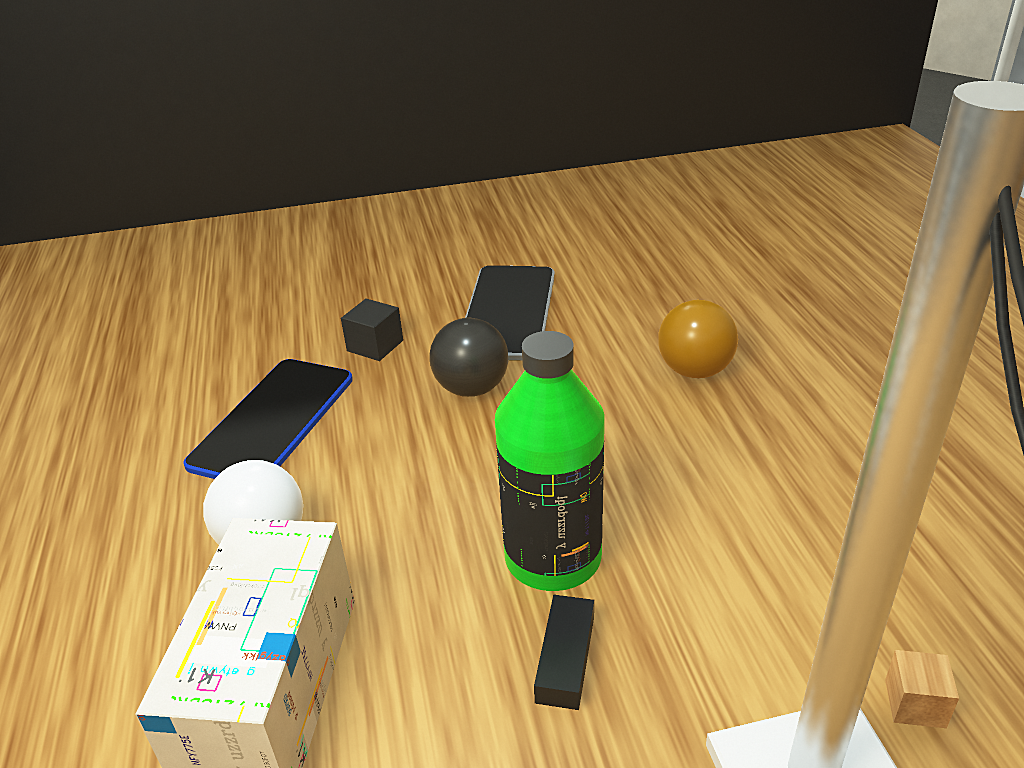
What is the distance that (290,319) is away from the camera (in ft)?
2.918

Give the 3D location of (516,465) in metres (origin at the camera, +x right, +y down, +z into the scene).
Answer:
(0.003, 0.049, 0.544)

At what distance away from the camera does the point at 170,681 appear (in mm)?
467

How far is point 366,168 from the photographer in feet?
3.579

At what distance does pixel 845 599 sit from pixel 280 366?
561 millimetres

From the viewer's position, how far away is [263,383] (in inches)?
31.12

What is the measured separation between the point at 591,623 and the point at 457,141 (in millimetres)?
702

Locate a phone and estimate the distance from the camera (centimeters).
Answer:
(271,417), 75.1 centimeters

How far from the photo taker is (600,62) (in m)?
1.080

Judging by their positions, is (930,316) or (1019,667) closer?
(930,316)

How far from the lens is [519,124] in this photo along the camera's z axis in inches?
43.37

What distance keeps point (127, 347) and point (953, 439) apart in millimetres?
731

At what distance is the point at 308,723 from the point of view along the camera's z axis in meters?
0.513

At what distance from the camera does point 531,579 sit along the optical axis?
0.599m

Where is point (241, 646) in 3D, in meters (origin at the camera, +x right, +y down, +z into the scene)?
(-0.144, 0.140, 0.483)

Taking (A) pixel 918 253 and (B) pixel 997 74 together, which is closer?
(A) pixel 918 253

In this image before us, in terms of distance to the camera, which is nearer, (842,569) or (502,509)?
(842,569)

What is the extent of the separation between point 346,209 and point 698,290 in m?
0.441
